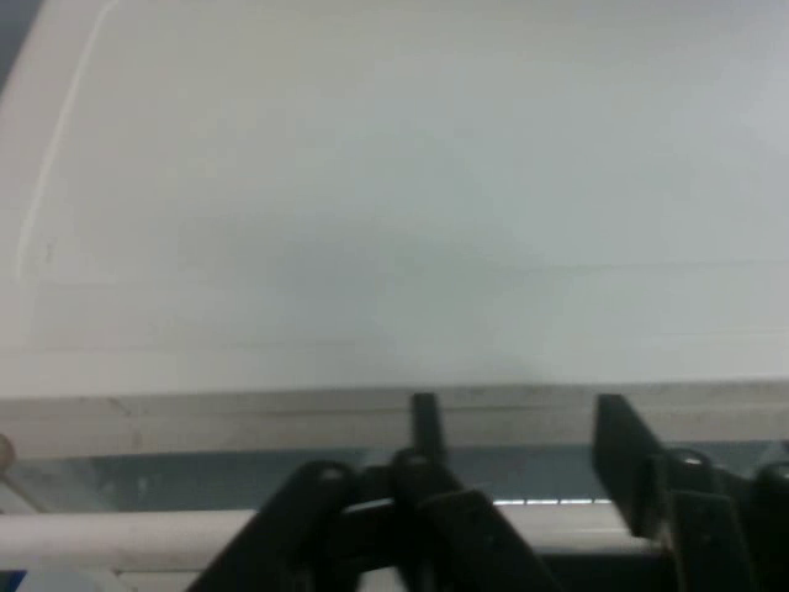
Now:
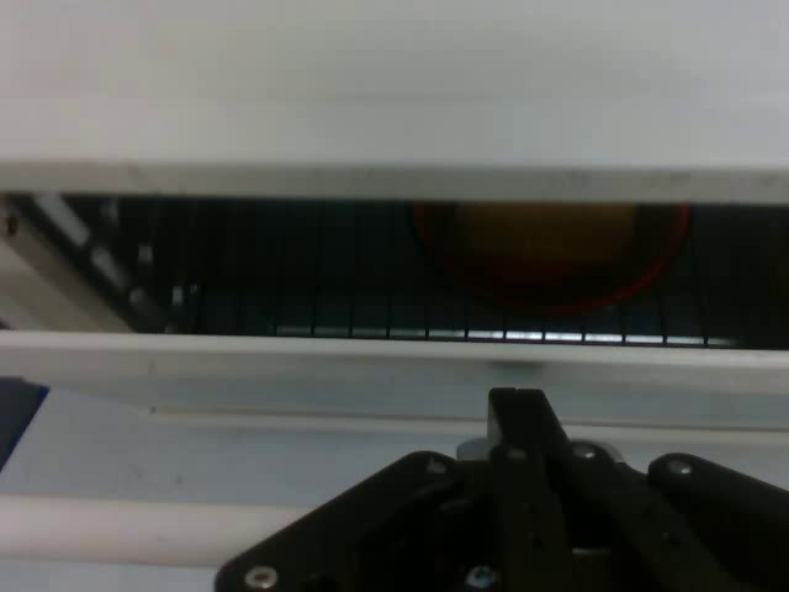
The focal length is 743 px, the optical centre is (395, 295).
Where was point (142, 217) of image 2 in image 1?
hidden
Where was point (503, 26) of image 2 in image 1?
[370, 294]
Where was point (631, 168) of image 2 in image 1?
[449, 387]
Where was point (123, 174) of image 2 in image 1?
[113, 404]
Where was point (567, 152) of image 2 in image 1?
[409, 378]
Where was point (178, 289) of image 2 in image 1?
[147, 475]
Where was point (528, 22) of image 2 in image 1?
[386, 292]
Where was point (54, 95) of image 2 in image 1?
[68, 352]
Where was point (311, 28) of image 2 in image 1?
[244, 299]
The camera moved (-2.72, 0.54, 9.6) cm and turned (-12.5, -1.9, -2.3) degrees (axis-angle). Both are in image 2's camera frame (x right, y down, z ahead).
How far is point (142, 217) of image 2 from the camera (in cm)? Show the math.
Same point in image 1: hidden, so can't triangulate
Estimated depth ≈ 35.6 cm
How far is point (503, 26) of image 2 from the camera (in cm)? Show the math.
Same point in image 1: (370, 294)
Lens distortion: small
With the camera's turn undone = (370, 294) rotated by (12.5, 1.9, 2.3) degrees = (398, 129)
Parallax in x = 398 - 503 = -105 px
Pixels from centre = 398 - 395 = 3 px
Depth = (focal length × move right - pixels from centre × move ahead) / parallax = (743 × (-2.72) - 3 × 9.6) / (-105) = (-2020.96 - 28.8) / (-105) = -2049.76 / (-105) = 19.5 cm
